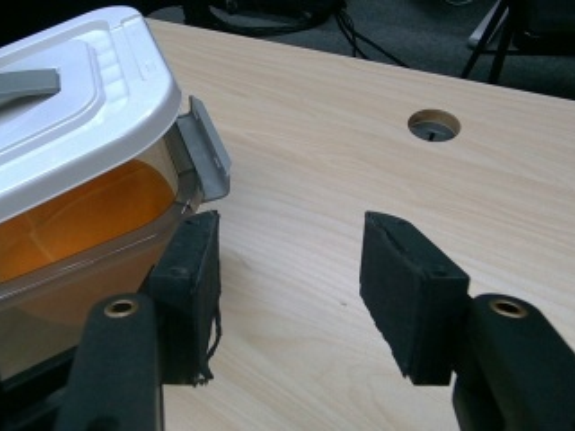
At what distance from the camera does the spot at <504, 146> appear?
38.1 centimetres
At what distance from the camera does the grey latch at pixel <205, 157> appear?
25.1 centimetres
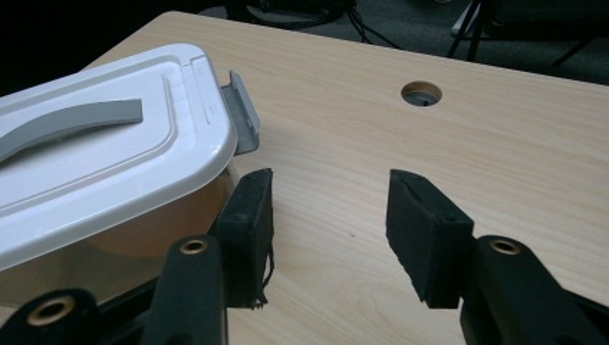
At what distance from the camera does the grey latch at pixel <243, 112> appear?
25.7 centimetres
At what distance from the camera does the spot at <395, 111> appear?
38.4 centimetres
